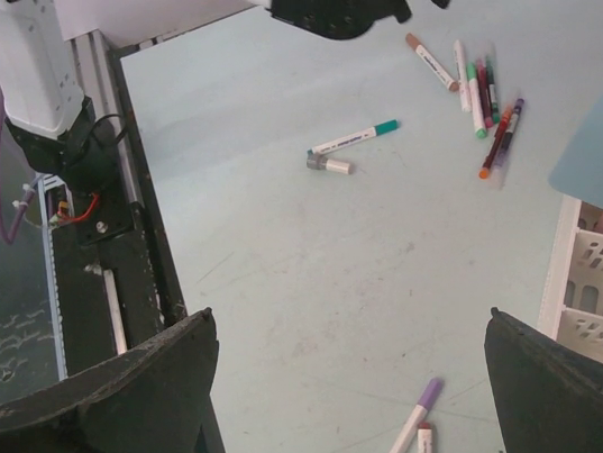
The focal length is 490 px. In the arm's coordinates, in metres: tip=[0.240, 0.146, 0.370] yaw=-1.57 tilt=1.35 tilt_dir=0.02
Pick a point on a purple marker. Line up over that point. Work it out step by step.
Purple marker: at (436, 383)
Spot straight below the gripper: (391, 443)
Gap right in the image ~ 0.047 m
Gap up in the image ~ 0.056 m
Image right, in the arm's axes = (cos(yaw), sin(yaw)) = (cos(-1.57), sin(-1.57)) = (0.001, -1.000)
Image up, in the arm's axes = (-sin(yaw), cos(yaw)) = (1.000, 0.001)
Move = gap right * image right + gap up * image up = 0.047 * (0.001, -1.000) + 0.056 * (1.000, 0.001) = (0.056, -0.047) m
New position = tip + move = (0.240, 0.146) + (0.056, -0.047) = (0.296, 0.099) m
Distance to move = sqrt(0.056**2 + (-0.047)**2) = 0.073 m
Lined up before moving (within 0.02 m)? 0.073 >= 0.02, so no
